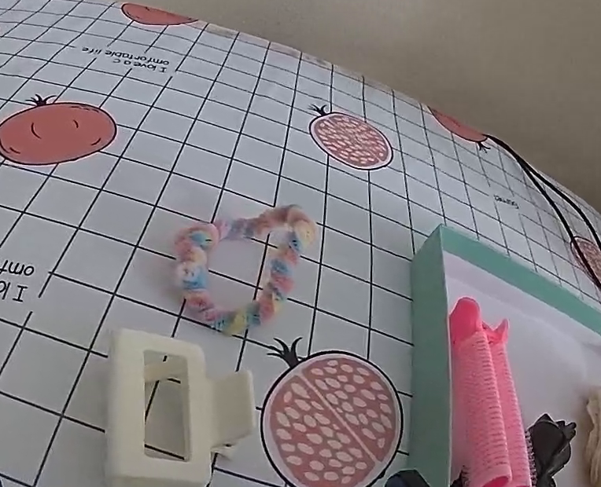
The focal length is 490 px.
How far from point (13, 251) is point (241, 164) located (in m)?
0.138

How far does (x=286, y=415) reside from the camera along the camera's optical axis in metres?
0.183

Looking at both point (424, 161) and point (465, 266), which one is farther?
point (424, 161)

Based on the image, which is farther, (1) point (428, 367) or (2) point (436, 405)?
(1) point (428, 367)

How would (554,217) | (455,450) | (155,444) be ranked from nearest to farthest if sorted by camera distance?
(155,444)
(455,450)
(554,217)

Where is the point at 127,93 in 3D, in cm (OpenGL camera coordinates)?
(-10.6, 10.2, -29.2)

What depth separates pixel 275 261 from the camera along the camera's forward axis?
0.640 ft

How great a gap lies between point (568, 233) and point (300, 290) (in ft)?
0.965

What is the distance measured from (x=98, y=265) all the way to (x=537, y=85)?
0.477 meters

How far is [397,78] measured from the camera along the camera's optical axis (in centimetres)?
48.5

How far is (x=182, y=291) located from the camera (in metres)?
0.193

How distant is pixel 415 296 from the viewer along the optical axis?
0.251m

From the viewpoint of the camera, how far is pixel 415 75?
481mm

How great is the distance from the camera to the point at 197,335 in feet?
0.630

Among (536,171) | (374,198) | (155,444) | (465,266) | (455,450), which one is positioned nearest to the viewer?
(155,444)

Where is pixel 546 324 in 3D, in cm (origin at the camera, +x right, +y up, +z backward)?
(16.5, -4.3, -28.8)

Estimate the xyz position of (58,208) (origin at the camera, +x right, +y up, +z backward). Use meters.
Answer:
(-0.113, 0.020, -0.210)

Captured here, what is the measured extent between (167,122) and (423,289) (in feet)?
0.579

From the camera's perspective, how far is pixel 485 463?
0.508ft

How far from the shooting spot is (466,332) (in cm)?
22.0

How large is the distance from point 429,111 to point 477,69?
0.317 feet

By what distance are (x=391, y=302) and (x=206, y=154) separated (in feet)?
0.431

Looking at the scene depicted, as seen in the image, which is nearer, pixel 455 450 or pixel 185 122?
pixel 455 450
